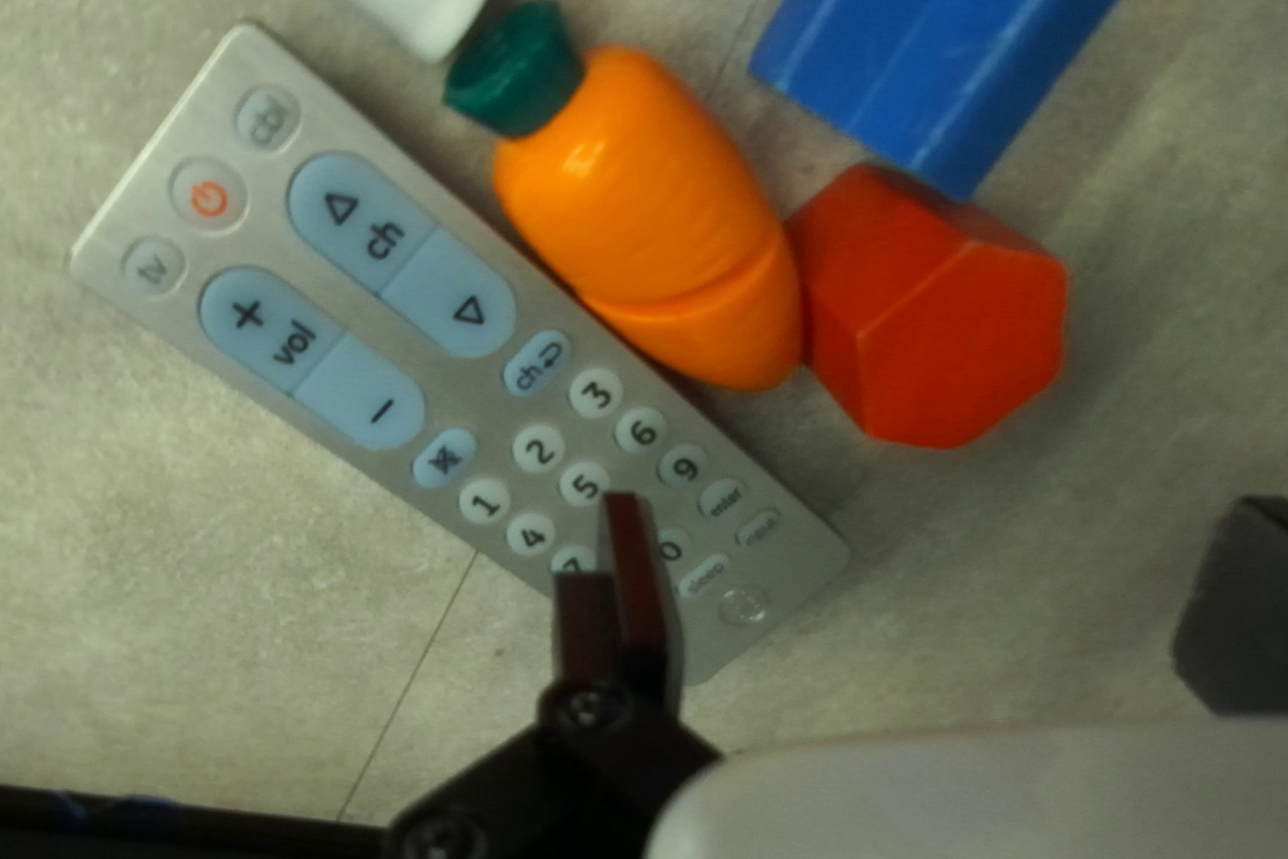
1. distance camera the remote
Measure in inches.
6.4
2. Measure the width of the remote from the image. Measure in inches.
1.9
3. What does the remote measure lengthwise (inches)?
5.9
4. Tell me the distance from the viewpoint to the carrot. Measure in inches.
5.7
